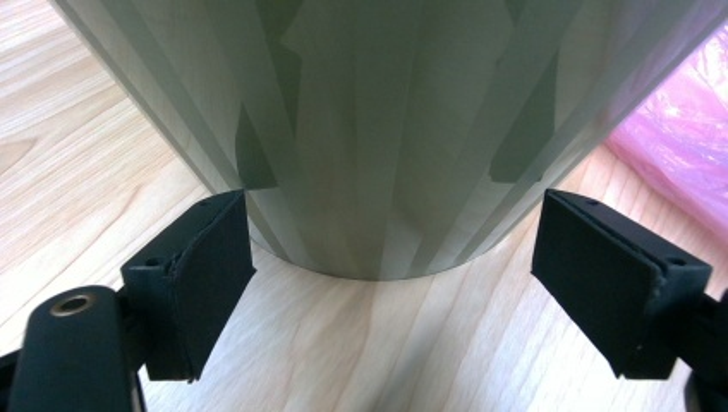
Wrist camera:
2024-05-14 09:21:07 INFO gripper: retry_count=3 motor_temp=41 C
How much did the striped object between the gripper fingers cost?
Can't tell from a photo.
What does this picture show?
A close view of two black gripper fingers on either side of a large grey-green striped object on a light wood-grain surface, with some shiny pink plastic at the right.
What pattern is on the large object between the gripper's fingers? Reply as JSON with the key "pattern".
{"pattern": "stripes"}
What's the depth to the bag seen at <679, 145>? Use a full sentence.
The picture puts the bag seen at <679, 145> at a depth of 177 millimetres.
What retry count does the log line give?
The log line gives a retry count of 3.
